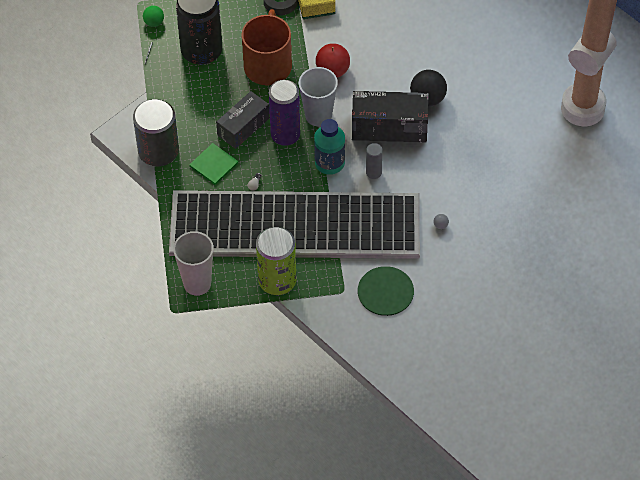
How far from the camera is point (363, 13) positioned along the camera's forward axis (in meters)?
3.92

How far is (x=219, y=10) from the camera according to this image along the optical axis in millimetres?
3777

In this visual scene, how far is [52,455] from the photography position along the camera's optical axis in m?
4.21

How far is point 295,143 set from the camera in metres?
3.76

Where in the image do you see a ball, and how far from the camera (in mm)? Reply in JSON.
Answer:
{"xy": [153, 16], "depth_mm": 3875}

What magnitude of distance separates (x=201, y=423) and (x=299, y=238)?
745 mm

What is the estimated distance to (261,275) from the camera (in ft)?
11.66

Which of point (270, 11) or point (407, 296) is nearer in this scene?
point (407, 296)

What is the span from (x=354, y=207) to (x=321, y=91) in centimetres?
24.3

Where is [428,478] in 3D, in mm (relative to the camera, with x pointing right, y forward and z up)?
(216, 4172, -475)

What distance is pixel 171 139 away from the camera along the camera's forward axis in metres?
3.69

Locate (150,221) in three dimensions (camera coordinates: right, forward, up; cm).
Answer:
(-36.5, 450.6, 4.0)

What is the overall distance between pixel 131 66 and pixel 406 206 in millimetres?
1257

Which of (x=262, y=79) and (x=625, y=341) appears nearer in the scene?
(x=625, y=341)

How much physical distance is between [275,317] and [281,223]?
751mm

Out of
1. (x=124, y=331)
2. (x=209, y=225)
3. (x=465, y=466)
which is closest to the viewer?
(x=465, y=466)

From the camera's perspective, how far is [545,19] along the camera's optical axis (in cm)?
390.8

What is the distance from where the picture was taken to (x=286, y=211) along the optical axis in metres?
3.66
